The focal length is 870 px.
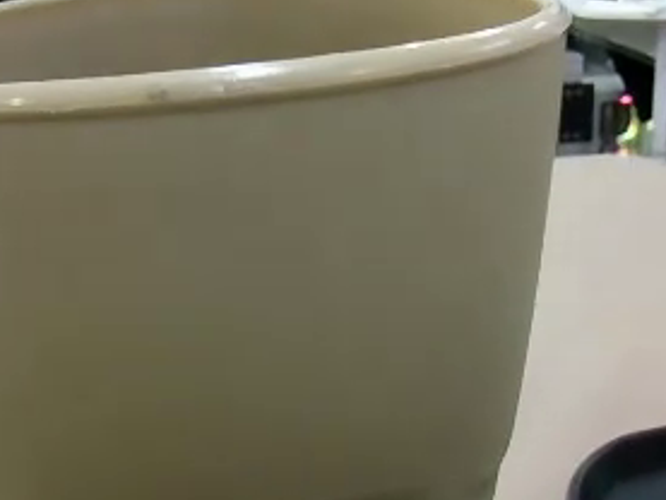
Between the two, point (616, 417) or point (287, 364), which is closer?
point (287, 364)

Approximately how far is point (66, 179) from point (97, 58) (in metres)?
0.067

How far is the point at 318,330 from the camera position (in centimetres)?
6.8

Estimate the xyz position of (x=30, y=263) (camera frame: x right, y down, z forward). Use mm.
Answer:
(-22, 1, 62)

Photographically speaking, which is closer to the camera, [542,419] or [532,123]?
[532,123]

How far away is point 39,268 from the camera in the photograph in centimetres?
6.2

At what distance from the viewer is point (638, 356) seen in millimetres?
452

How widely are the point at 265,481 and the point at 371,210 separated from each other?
26mm

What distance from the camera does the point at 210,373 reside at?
6.7 cm

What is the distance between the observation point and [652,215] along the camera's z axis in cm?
64.2

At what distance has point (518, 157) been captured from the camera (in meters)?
0.074

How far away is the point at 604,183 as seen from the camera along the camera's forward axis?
0.711 m

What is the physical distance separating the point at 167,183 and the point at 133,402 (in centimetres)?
1.9

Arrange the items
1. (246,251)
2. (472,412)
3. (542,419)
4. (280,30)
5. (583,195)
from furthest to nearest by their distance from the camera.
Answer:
(583,195), (542,419), (280,30), (472,412), (246,251)

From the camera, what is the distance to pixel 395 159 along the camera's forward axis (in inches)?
2.54

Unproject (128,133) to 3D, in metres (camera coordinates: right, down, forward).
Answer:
(-0.014, -0.008, 0.057)

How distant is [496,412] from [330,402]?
0.079 ft

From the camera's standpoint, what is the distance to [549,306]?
0.512 m

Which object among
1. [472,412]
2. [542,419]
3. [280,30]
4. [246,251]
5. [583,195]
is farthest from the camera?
[583,195]

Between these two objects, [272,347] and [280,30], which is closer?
[272,347]

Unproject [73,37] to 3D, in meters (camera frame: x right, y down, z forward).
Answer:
(-0.036, -0.030, 0.117)
